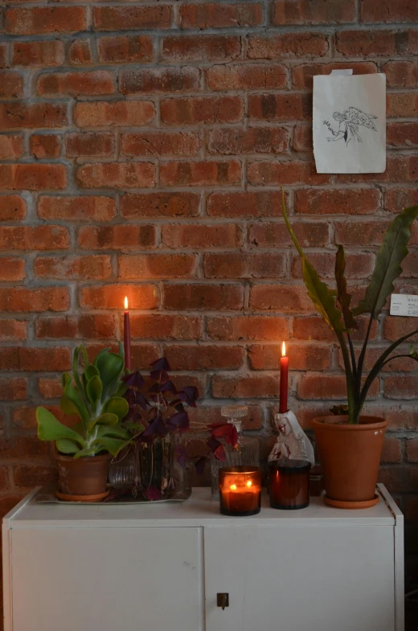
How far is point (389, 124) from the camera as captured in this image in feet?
5.93

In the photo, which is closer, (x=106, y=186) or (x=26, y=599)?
(x=26, y=599)

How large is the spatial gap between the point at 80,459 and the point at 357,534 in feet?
2.13

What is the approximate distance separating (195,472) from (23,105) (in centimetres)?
111

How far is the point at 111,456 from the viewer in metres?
1.64

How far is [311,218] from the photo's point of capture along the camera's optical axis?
1.82 m

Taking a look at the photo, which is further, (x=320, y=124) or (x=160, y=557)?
(x=320, y=124)

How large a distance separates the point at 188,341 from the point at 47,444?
0.48 m

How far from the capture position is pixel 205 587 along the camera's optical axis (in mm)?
1463

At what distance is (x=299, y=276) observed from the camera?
182 centimetres

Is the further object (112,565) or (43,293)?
(43,293)

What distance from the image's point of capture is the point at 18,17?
6.09 feet

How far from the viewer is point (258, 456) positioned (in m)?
1.73

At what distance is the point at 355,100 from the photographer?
5.93 feet

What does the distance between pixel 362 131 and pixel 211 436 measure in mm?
901

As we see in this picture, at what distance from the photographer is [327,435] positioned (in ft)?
5.14

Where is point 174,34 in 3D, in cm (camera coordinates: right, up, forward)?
(-10, 77, 184)

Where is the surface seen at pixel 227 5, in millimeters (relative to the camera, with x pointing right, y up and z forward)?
(49, 840, 1828)

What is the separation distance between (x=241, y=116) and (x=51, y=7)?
607 millimetres

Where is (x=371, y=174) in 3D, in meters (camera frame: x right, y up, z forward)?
(0.44, 0.38, 1.81)

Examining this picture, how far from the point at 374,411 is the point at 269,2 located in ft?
3.74
